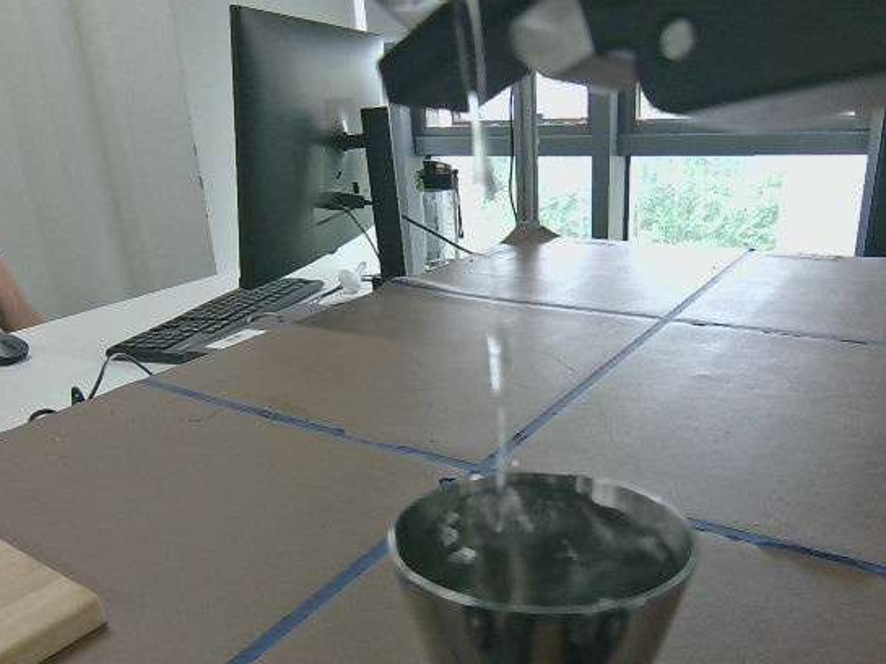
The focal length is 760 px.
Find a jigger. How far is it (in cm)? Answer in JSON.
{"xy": [545, 581], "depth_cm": 14.0}
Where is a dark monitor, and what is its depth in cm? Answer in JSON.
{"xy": [306, 74], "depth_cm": 98.8}
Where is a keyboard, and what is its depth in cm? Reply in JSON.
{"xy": [179, 337], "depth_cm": 116.2}
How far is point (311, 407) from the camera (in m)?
0.667
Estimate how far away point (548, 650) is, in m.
0.117
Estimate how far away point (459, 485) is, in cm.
14.7
